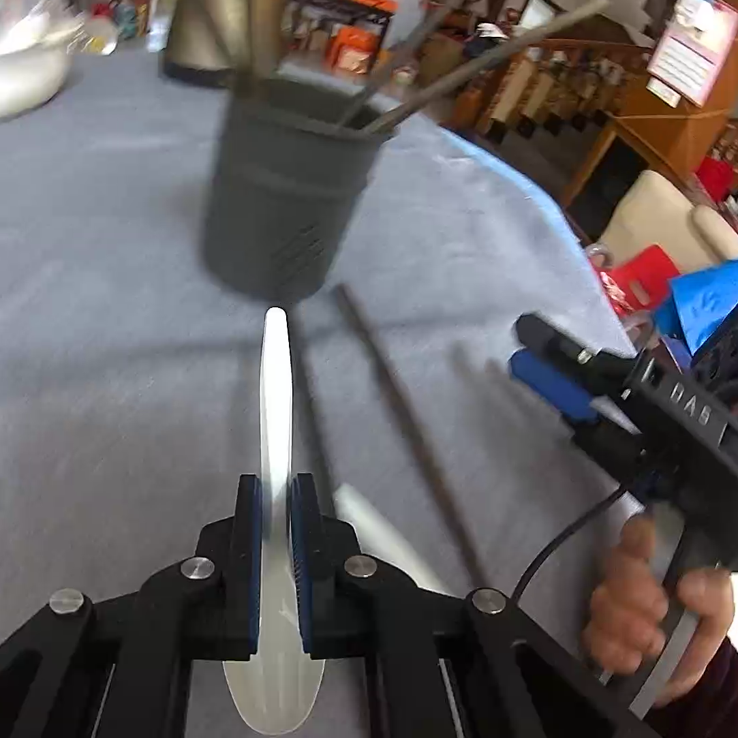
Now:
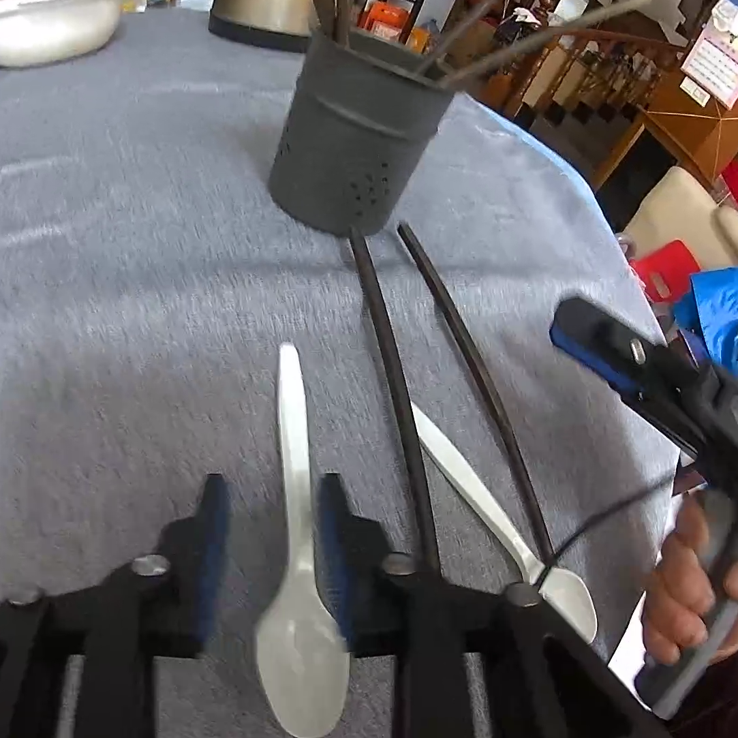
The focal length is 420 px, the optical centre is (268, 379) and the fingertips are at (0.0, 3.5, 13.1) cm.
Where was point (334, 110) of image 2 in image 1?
[251, 179]
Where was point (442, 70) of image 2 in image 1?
[380, 110]
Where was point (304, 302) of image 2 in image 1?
[226, 386]
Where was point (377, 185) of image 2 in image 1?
[305, 249]
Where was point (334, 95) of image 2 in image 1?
[253, 162]
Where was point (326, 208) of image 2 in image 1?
[253, 279]
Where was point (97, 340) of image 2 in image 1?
[18, 439]
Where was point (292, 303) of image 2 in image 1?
[213, 389]
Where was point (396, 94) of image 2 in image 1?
[317, 152]
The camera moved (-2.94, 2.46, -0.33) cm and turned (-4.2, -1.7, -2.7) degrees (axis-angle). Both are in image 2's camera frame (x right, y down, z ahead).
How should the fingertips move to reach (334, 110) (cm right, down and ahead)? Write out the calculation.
In image 1: (251, 179)
Lens distortion: too large to triangulate
Estimated depth ≈ 17.9 cm
Right of the camera ≈ 3.3 cm
Down from the camera ≈ -13.6 cm
From the fingertips = (right, down, depth) - fingertips = (3.3, -13.6, 17.9) - (0.0, 3.5, 13.1) = (3.3, -17.1, 4.8) cm
Between the fingers? no
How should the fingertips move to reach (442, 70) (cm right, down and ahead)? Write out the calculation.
In image 1: (380, 110)
Lens distortion: too large to triangulate
Estimated depth ≈ 17.6 cm
Right of the camera ≈ 10.0 cm
Down from the camera ≈ -17.7 cm
From the fingertips = (right, down, depth) - fingertips = (10.0, -17.7, 17.6) - (0.0, 3.5, 13.1) = (10.0, -21.2, 4.5) cm
Between the fingers? no
